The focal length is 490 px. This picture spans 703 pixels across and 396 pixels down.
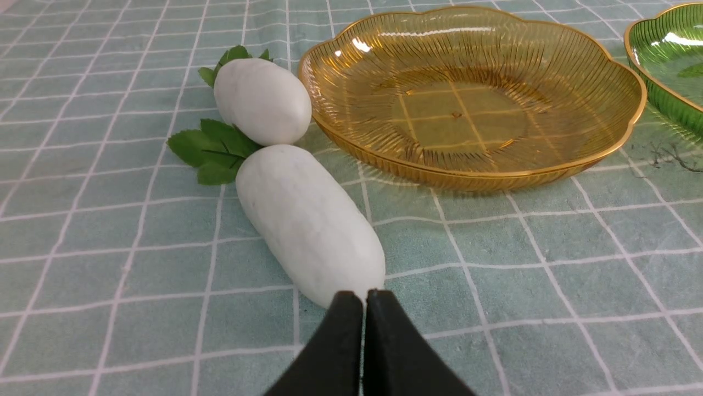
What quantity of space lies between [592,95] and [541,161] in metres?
0.085

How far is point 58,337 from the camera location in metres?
0.253

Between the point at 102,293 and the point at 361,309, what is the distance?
0.726 feet

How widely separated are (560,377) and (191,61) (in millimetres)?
411

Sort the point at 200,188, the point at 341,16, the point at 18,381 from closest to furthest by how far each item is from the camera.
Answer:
1. the point at 18,381
2. the point at 200,188
3. the point at 341,16

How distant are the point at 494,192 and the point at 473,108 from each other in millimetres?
107

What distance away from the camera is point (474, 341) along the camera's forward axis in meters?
0.247

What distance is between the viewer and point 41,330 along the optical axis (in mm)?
257

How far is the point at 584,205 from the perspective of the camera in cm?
31.7

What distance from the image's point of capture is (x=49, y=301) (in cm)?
27.0

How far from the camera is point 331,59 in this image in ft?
1.358

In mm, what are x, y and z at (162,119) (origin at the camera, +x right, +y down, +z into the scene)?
(-155, -69, 403)

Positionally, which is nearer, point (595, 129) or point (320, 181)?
point (320, 181)

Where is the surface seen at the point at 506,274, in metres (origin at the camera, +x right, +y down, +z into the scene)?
(0.085, 0.039, 0.277)

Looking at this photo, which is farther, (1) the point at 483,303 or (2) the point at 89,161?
(2) the point at 89,161

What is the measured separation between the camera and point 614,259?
285 mm

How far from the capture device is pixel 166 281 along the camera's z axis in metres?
0.279

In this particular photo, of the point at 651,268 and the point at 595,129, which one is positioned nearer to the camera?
the point at 651,268

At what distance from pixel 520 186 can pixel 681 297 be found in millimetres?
103

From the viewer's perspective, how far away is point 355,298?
0.109 meters

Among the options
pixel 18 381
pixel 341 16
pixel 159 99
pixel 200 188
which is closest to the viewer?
pixel 18 381

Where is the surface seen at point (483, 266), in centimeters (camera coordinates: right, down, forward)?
(7.3, 3.5, 28.0)

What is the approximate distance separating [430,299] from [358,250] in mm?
53
